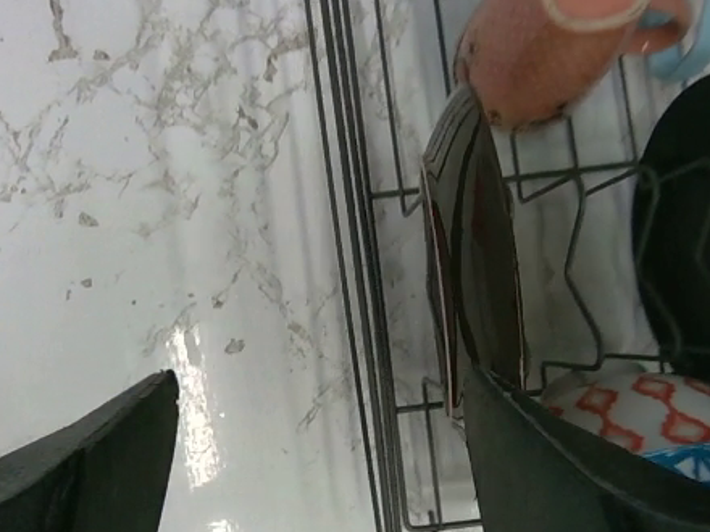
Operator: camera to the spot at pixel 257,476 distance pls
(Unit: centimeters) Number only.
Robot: 33
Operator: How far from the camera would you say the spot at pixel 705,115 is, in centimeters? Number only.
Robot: 27
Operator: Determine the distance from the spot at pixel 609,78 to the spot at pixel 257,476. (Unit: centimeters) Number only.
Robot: 29
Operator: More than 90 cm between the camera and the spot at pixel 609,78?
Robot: No
